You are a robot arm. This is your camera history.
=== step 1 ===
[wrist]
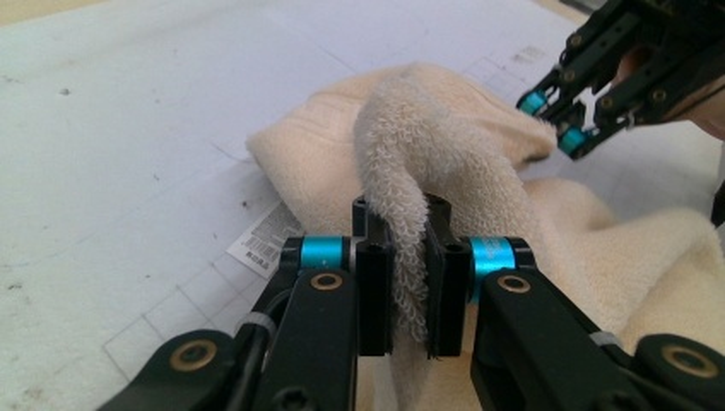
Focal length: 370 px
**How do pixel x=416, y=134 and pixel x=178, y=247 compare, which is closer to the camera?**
pixel x=416, y=134

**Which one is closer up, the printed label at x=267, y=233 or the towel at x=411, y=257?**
the towel

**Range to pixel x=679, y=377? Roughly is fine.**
~0.05 meters

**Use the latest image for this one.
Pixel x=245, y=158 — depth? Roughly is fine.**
~0.25 meters

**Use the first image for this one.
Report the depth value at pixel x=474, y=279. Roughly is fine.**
~0.08 meters

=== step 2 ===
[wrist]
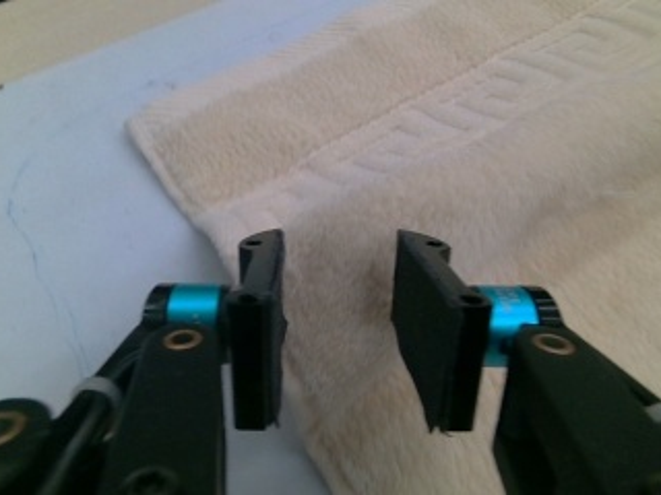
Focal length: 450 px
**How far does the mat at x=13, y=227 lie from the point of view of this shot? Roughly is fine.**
~0.14 meters

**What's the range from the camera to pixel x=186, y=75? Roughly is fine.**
~0.18 meters

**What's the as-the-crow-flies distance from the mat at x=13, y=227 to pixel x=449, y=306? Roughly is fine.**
~0.14 meters

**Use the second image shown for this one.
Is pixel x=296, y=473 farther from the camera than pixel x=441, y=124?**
no

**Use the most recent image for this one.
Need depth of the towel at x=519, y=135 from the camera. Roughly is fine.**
~0.17 meters

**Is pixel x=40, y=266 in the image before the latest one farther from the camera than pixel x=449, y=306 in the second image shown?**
yes

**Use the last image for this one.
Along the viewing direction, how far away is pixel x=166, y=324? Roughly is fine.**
~0.07 meters

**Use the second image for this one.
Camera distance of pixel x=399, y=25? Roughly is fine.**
~0.20 meters

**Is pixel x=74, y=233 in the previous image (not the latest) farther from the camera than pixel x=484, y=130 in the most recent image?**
yes

